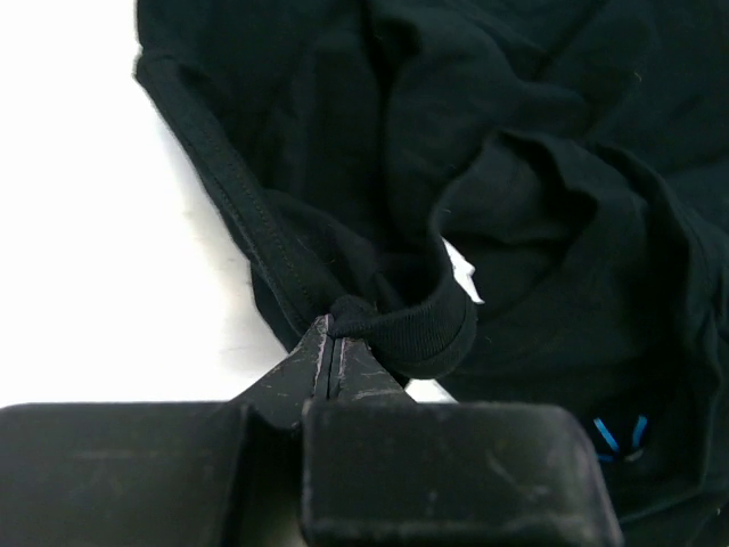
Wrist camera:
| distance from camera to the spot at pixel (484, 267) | 8.1 in |
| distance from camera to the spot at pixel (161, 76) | 7.1 in |
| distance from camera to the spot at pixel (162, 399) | 9.1 in |
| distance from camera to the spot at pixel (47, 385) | 8.7 in |
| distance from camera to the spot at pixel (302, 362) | 4.0 in |
